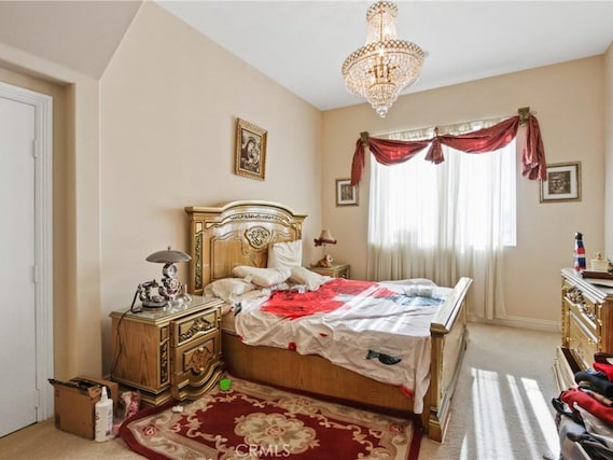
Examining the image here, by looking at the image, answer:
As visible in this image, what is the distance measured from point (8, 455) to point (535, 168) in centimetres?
509

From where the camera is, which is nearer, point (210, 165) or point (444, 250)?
point (210, 165)

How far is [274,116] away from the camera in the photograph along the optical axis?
13.2 feet

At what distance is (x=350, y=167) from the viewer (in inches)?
193

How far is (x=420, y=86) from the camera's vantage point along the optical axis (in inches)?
164

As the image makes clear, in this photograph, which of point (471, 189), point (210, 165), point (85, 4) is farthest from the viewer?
point (471, 189)

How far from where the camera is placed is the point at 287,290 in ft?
10.3

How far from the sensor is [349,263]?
489 centimetres

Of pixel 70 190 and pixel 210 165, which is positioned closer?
pixel 70 190

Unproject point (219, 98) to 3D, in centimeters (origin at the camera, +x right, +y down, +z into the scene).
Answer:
(-89, -134, 323)

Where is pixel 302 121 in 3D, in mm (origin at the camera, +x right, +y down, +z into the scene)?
(-60, -1585, 4583)

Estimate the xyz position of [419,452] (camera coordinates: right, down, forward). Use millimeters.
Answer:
(608, 1197, 1680)

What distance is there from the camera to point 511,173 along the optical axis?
383 centimetres

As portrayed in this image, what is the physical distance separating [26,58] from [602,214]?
5199mm

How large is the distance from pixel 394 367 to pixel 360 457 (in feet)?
1.62

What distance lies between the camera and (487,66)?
3640 millimetres

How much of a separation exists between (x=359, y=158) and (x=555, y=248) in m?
2.70

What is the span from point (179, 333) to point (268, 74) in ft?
10.4

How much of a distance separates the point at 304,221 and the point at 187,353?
2.76m

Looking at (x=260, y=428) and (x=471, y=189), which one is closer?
(x=260, y=428)

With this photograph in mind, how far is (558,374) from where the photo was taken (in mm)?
2441

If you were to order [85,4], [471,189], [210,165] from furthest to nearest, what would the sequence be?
[471,189]
[210,165]
[85,4]

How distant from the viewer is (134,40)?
2.45 meters
